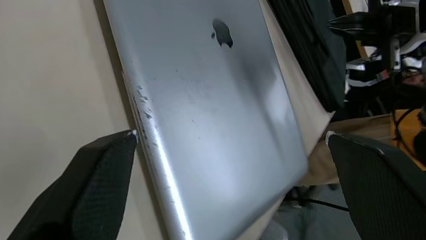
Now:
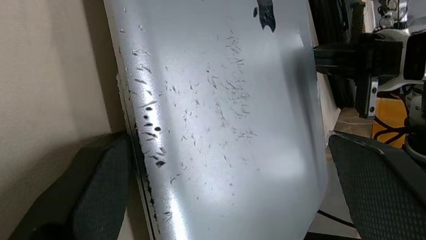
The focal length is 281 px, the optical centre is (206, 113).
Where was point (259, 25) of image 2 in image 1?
[216, 43]
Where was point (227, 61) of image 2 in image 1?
[192, 66]
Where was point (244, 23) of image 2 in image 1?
[204, 45]
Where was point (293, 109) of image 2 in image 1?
[259, 100]
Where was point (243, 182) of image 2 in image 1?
[211, 135]
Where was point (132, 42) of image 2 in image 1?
[133, 58]
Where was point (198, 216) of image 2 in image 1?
[179, 145]
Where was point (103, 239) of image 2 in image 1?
on the gripper
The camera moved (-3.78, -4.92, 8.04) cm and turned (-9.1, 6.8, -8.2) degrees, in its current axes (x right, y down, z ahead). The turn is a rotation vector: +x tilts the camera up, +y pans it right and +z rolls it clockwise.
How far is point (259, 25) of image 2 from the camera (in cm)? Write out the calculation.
Match in image 1: (216, 43)
Lens distortion: small
Corrected for the turn = (216, 43) rotated by (9.1, -6.8, 8.2) degrees = (196, -7)
Disparity in x = 196 - 259 = -63 px
Pixels from centre = 196 - 206 = -10 px
Depth = (focal length * move right - pixels from centre * move ahead) / disparity = (281 * (-3.78) - (-10) * 8.04) / (-63) = (-1062.18 - (-80.4)) / (-63) = -981.78 / (-63) = 15.6 cm
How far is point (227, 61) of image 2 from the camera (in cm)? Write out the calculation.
Match in image 1: (192, 66)
Lens distortion: small
Corrected for the turn = (192, 66) rotated by (9.1, -6.8, 8.2) degrees = (168, 14)
Disparity in x = 168 - 227 = -59 px
Pixels from centre = 168 - 206 = -38 px
Depth = (focal length * move right - pixels from centre * move ahead) / disparity = (281 * (-3.78) - (-38) * 8.04) / (-59) = (-1062.18 - (-305.52)) / (-59) = -756.66 / (-59) = 12.8 cm
